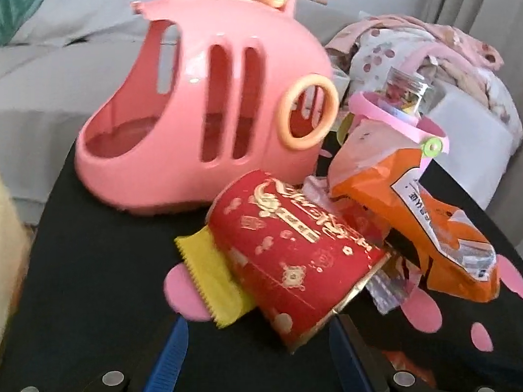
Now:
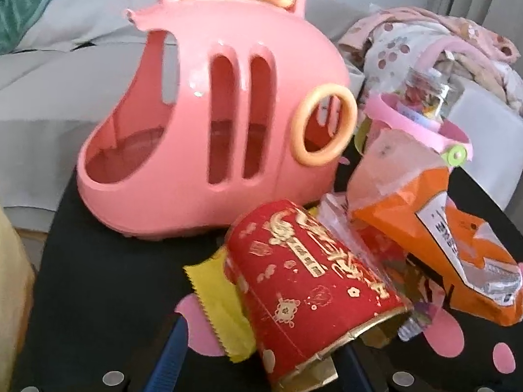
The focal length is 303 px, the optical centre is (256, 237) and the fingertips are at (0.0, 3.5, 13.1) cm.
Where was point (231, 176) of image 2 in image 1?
[222, 155]
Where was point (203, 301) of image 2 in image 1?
[193, 269]
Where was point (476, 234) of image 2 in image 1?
[450, 218]
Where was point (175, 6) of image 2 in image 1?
[178, 1]
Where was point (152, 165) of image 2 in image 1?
[148, 142]
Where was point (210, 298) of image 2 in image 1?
[199, 267]
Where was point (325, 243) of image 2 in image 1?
[309, 208]
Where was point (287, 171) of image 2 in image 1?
[272, 153]
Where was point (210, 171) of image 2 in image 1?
[203, 150]
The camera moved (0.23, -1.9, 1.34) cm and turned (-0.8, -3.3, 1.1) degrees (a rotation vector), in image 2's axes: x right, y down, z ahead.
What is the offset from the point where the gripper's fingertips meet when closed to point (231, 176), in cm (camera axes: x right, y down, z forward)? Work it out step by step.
Match in image 1: (222, 155)
Lens distortion: small
Corrected for the turn = (222, 155) rotated by (0.8, 3.3, -1.1) degrees = (238, 151)
Disparity in y = 151 - 176 = -25 px
Pixels from centre = 151 - 237 = -86 px
Depth = (focal length * move down - pixels from centre * move ahead) / disparity = (303 * (-1.9) - (-86) * 1.34) / (-25) = (-575.7 - (-115.24)) / (-25) = -460.46 / (-25) = 18.4 cm
Right of the camera = (x - centre x) * depth / focal length = (231 - 256) * 18.4 / 303 = -1.5 cm
Down from the camera = (y - centre y) * depth / focal length = (176 - 237) * 18.4 / 303 = -3.7 cm
Offset = (right, down, depth) - fingertips = (-1.5, -3.7, 18.4) - (0.0, 3.5, 13.1) = (-1.5, -7.2, 5.3) cm
Would closing now pinch that exact spot? no
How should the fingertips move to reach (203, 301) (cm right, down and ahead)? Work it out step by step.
Match in image 1: (193, 269)
Lens distortion: small
Corrected for the turn = (193, 269) rotated by (0.8, 3.3, -1.1) degrees = (212, 265)
Disparity in y = 265 - 301 = -36 px
Pixels from centre = 265 - 237 = 28 px
Depth = (focal length * move down - pixels from centre * move ahead) / disparity = (303 * (-1.9) - 28 * 1.34) / (-36) = (-575.7 - 37.52) / (-36) = -613.22 / (-36) = 17.0 cm
Right of the camera = (x - centre x) * depth / focal length = (203 - 256) * 17.0 / 303 = -3.0 cm
Down from the camera = (y - centre y) * depth / focal length = (301 - 237) * 17.0 / 303 = 3.6 cm
Offset = (right, down, depth) - fingertips = (-3.0, 3.6, 17.0) - (0.0, 3.5, 13.1) = (-3.0, 0.1, 3.9) cm
Would closing now pinch that exact spot? no
